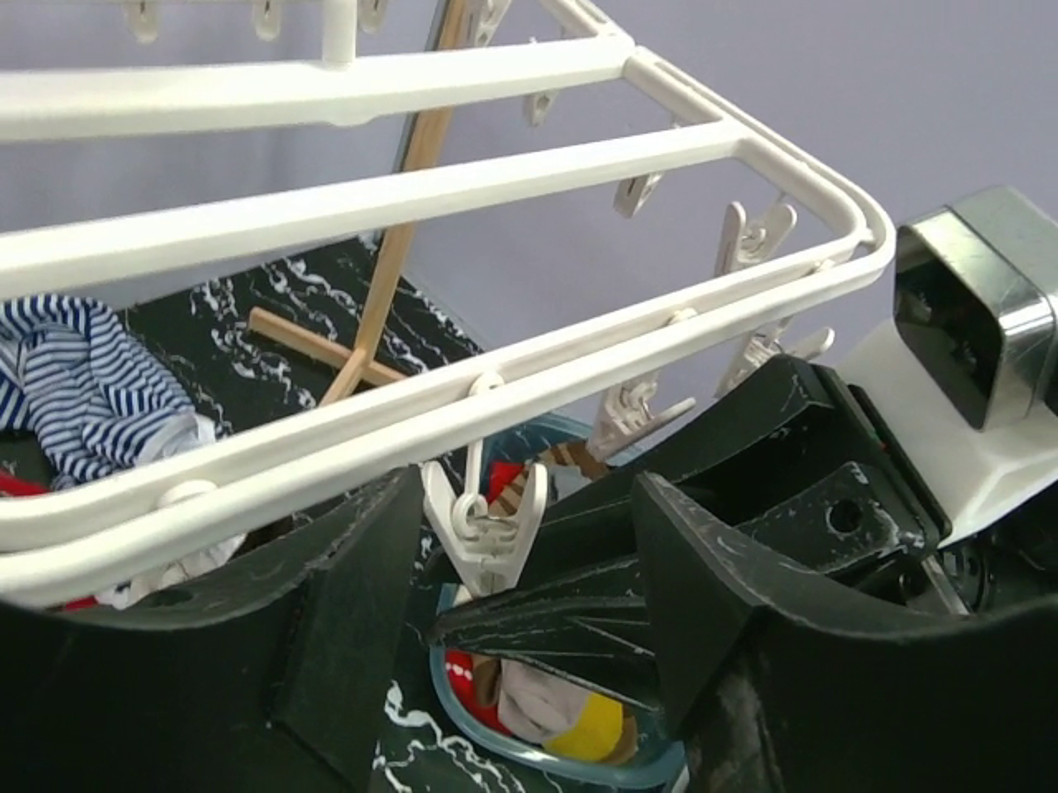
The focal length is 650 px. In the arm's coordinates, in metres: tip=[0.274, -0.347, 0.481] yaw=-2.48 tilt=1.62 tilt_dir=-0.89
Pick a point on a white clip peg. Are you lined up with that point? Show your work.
White clip peg: at (625, 420)
Spot straight below the gripper: (468, 565)
Offset right in the picture: about 0.053 m
Offset up in the picture: about 0.068 m
Picture right, in the arm's axes = (cos(yaw), sin(yaw)) = (cos(-2.48), sin(-2.48)) = (-0.789, -0.614)
Picture up, in the arm's axes = (-sin(yaw), cos(yaw)) = (0.614, -0.789)
Move = offset right * picture right + offset up * picture up = 0.053 * (-0.789, -0.614) + 0.068 * (0.614, -0.789) = (0.000, -0.086) m
New position = tip + move = (0.274, -0.347) + (0.000, -0.086) = (0.274, -0.433) m
Length of the move = sqrt(0.000^2 + (-0.086)^2) = 0.086 m
Lined up (within 0.02 m)? 0.086 >= 0.02, so no
